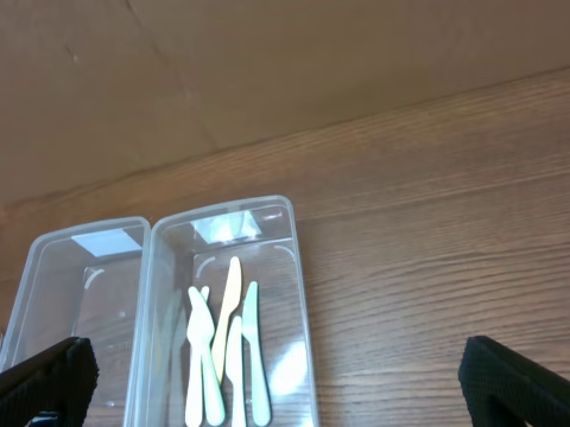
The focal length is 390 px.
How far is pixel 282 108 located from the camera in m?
0.587

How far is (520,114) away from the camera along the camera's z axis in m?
0.556

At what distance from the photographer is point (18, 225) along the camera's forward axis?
2.273 feet

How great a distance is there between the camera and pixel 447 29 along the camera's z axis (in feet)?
1.625

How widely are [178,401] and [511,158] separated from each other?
539mm

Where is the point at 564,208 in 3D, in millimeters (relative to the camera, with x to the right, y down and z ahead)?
(343, -7, 479)

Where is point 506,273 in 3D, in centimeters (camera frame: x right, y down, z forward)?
(26.1, 7.1, 46.0)

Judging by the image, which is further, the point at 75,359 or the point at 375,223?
the point at 375,223

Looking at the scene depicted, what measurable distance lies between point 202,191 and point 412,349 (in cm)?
38.6

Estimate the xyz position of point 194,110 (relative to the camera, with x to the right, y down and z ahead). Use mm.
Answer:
(-136, -154, 572)

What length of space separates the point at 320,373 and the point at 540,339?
0.795 feet

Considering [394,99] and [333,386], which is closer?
[333,386]

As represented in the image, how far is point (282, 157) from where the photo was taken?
0.622 metres

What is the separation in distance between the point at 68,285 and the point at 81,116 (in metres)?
0.254

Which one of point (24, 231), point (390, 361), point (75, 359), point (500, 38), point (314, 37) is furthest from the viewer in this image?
point (24, 231)

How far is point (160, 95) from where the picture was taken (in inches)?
21.29

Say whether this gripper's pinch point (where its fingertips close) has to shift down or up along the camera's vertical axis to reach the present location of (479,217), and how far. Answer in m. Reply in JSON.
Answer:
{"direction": "up", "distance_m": 0.029}

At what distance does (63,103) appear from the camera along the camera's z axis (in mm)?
532

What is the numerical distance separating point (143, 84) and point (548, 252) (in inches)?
21.84

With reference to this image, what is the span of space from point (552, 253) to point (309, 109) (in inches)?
14.64

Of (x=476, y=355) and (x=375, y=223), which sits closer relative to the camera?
(x=476, y=355)

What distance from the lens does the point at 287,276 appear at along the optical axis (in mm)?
519

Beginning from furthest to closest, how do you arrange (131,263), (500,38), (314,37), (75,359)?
(131,263), (500,38), (314,37), (75,359)

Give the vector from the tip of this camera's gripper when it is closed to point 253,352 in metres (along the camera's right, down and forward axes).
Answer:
(-0.036, 0.138, 0.380)

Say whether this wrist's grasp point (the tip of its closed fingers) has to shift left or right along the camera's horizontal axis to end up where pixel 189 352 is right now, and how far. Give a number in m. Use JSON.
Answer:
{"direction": "left", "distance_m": 0.122}

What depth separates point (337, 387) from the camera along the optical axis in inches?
17.48

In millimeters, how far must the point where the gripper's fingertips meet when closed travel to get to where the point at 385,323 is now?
402
